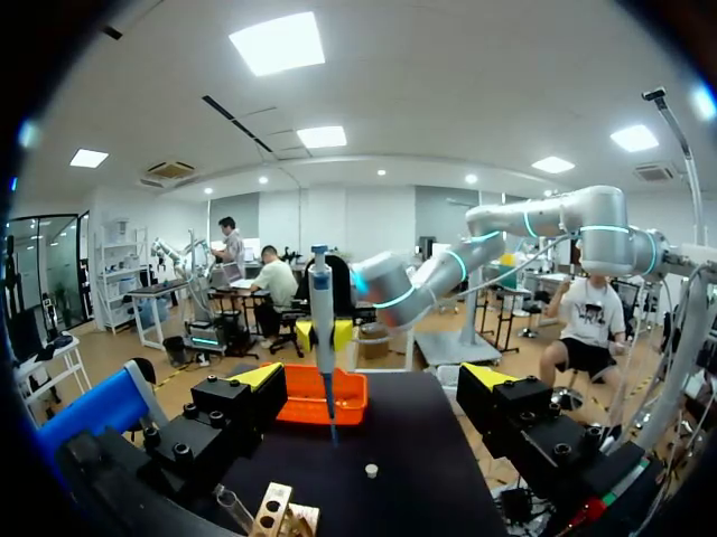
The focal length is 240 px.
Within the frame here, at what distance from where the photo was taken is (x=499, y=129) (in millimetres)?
2180

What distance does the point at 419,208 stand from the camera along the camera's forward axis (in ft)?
17.35

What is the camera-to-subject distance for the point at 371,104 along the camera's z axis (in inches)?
77.98

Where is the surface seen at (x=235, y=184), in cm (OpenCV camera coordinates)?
(-279.6, -199.9, 412.3)

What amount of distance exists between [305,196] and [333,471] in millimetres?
5559

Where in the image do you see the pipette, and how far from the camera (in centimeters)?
[322,323], 23.3 centimeters

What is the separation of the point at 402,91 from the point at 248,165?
2.96 m

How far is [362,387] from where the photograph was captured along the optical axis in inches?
23.11

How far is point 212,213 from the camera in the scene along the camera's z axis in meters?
5.17

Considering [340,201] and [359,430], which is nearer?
[359,430]

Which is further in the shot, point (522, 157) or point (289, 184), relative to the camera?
point (289, 184)

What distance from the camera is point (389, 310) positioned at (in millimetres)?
495

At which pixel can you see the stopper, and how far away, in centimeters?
[372,472], 32.4 centimeters

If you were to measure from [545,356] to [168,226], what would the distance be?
6516mm

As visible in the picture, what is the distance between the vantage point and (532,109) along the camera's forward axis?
1.52 metres

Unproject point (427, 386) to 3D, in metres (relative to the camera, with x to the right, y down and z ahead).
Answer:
(0.173, 0.322, 0.649)

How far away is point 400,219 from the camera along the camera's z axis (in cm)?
529.8

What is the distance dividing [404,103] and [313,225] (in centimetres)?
365.9

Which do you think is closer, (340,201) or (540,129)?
(540,129)
